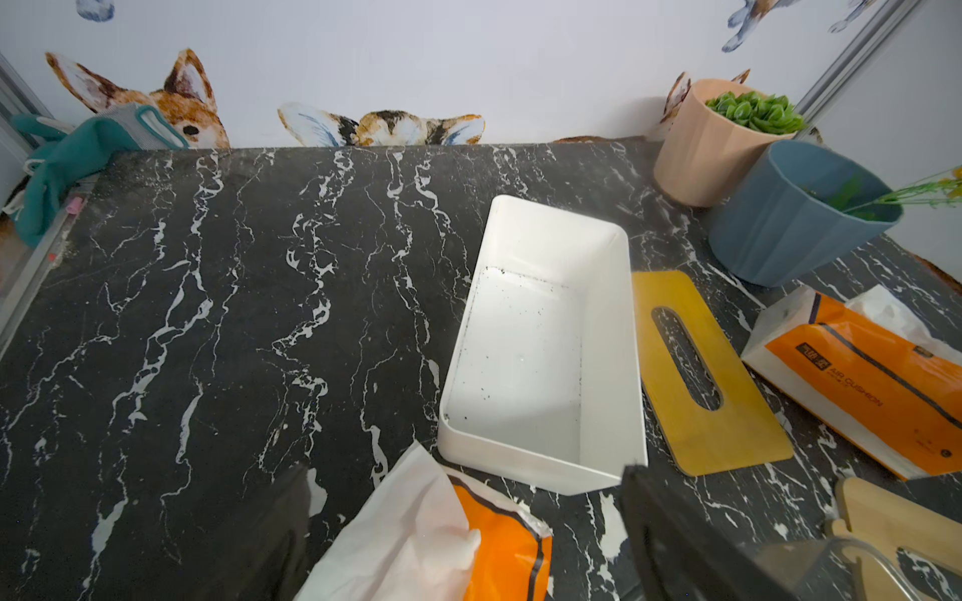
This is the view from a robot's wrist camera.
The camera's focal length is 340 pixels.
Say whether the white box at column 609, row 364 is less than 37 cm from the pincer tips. Yes.
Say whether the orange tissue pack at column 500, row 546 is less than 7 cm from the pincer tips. No.
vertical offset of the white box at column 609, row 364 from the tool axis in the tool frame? Down: 8.4 cm.
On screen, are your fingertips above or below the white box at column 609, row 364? Below.
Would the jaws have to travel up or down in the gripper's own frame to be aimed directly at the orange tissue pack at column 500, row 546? Down.
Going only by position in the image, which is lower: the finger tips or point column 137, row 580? Point column 137, row 580.
